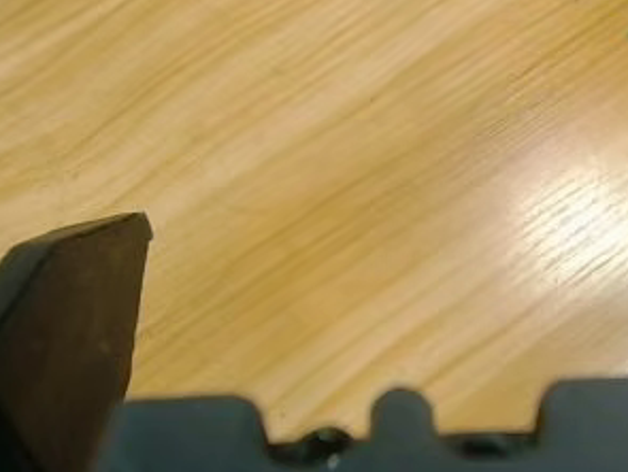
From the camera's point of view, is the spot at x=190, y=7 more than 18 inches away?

No.

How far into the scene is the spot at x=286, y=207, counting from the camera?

10.6 inches.

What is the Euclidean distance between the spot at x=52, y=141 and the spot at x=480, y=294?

7.4 inches.

